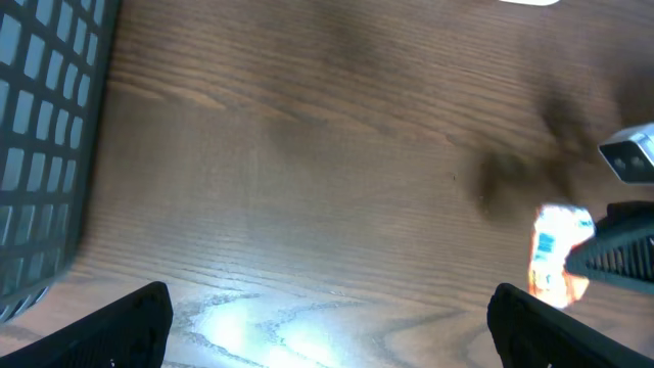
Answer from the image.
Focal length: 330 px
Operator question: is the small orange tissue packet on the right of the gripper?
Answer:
yes
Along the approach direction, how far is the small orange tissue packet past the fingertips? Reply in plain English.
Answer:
About 5.9in.
